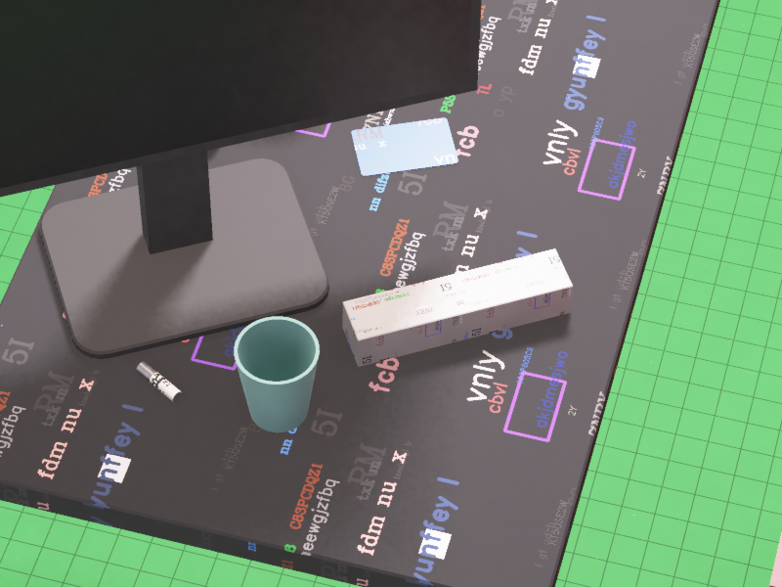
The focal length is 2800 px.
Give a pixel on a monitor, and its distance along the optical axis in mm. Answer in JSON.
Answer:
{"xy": [164, 124], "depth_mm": 2230}

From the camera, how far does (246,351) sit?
7.348 feet

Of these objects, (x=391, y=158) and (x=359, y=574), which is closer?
(x=359, y=574)

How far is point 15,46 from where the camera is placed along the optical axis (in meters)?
2.11

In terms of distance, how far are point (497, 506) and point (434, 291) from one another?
198 mm

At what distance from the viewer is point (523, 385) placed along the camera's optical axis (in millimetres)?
2294

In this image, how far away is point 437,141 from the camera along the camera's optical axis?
2.46 m

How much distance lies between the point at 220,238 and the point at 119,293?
102 mm

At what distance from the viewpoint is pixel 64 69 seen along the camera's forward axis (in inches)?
84.56

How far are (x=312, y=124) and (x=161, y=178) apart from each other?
0.431 feet

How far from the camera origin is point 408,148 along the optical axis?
2.45 metres

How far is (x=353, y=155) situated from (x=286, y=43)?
264 mm

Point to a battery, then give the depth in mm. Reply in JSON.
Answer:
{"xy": [158, 382], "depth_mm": 2281}

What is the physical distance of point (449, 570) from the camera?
7.161ft

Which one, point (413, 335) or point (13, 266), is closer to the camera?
point (413, 335)

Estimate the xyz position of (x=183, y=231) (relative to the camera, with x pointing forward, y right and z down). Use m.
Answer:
(2.354, -0.174, -0.052)

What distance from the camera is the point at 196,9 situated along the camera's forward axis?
2141mm

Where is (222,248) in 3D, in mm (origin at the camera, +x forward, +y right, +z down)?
(2369, -142, -38)

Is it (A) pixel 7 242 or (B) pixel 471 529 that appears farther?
(A) pixel 7 242
